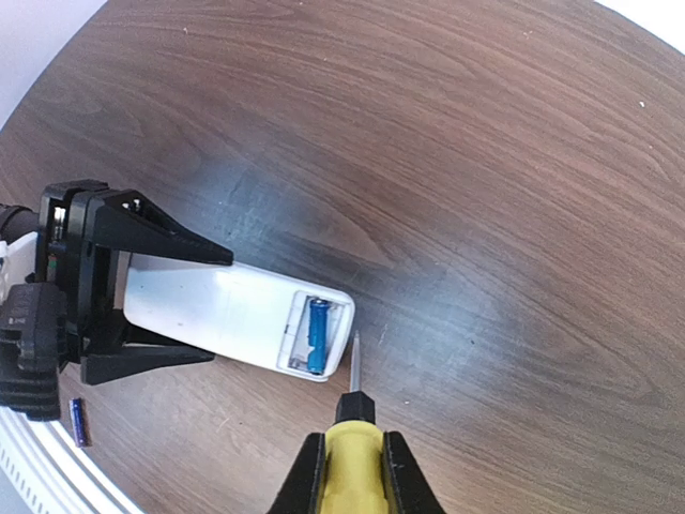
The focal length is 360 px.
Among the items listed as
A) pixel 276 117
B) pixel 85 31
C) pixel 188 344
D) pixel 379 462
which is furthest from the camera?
pixel 85 31

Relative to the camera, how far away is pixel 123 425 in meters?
0.229

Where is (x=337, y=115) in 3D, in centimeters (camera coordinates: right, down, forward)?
(-0.8, -11.4, 28.1)

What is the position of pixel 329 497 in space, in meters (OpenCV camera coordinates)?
(-0.004, 0.049, 0.062)

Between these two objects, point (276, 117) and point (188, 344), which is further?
point (276, 117)

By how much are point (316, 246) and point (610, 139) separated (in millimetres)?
272

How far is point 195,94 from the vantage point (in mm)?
309

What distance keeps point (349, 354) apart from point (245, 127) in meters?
0.202

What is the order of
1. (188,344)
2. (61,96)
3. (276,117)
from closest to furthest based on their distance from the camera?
(188,344)
(276,117)
(61,96)

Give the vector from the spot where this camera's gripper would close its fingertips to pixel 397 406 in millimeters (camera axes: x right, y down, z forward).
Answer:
(30, 42, 125)

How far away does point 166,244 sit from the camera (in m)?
0.162

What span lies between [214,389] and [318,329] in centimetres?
10.1

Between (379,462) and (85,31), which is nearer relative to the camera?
(379,462)

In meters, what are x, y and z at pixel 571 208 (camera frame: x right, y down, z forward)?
(0.170, -0.036, 0.240)

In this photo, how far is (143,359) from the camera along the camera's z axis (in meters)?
0.168

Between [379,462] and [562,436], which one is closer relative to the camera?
[379,462]

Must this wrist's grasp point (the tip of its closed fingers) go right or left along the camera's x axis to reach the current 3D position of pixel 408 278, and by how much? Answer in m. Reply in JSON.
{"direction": "right", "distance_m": 0.039}

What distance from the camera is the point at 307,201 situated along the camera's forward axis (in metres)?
0.262

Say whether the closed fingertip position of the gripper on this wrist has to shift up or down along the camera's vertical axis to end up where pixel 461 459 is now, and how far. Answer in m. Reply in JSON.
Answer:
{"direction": "down", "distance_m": 0.079}

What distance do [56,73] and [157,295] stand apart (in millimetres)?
484

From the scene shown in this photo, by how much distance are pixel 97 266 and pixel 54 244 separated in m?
0.038

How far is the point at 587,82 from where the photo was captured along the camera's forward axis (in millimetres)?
270

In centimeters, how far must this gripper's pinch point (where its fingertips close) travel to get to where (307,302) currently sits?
10.8

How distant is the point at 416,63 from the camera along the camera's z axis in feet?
0.951

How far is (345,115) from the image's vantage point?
0.280 m

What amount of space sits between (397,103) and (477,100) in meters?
0.069

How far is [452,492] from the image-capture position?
197mm
